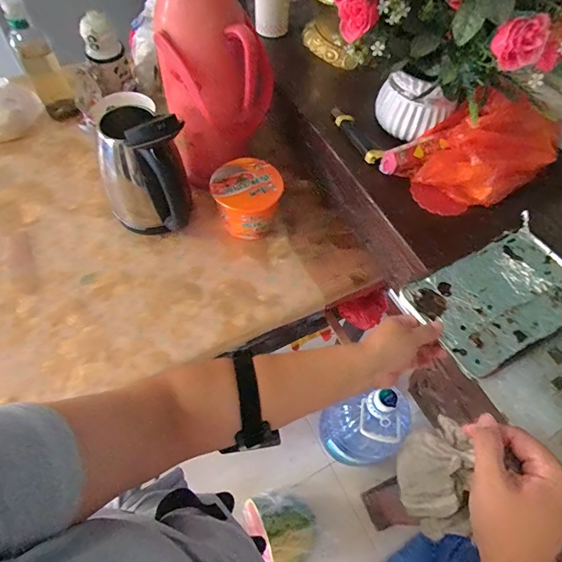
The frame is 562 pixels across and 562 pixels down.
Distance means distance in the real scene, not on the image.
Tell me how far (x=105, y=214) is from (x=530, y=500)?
803mm

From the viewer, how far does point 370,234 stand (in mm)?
694

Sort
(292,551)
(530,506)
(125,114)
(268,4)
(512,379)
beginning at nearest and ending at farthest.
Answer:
(530,506) → (512,379) → (125,114) → (268,4) → (292,551)

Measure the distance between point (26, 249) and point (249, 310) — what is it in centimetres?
45.0

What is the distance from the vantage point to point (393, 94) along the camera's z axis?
2.089 feet

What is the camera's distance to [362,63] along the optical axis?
2.583 ft

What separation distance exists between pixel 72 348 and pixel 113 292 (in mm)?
122

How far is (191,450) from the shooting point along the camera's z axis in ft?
1.179

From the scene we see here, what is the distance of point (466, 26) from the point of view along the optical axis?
0.392 m

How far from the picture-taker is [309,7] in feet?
2.773

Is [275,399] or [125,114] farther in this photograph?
[125,114]

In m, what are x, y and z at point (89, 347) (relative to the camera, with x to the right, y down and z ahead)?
(-0.323, 0.113, 0.642)

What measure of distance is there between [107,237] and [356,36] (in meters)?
0.570

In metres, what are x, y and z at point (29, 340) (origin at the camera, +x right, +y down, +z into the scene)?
(-0.423, 0.100, 0.640)

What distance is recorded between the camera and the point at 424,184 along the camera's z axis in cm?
58.5

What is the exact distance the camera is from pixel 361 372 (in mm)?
398

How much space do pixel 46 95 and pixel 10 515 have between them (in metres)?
1.128

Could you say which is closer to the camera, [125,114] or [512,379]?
[512,379]

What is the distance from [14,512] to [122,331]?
46.5 cm

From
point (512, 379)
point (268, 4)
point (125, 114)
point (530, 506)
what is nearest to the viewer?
point (530, 506)

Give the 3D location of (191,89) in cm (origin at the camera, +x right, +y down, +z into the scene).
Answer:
(-15.5, -33.4, 66.2)

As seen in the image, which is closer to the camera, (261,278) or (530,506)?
(530,506)

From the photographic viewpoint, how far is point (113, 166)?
2.305 ft
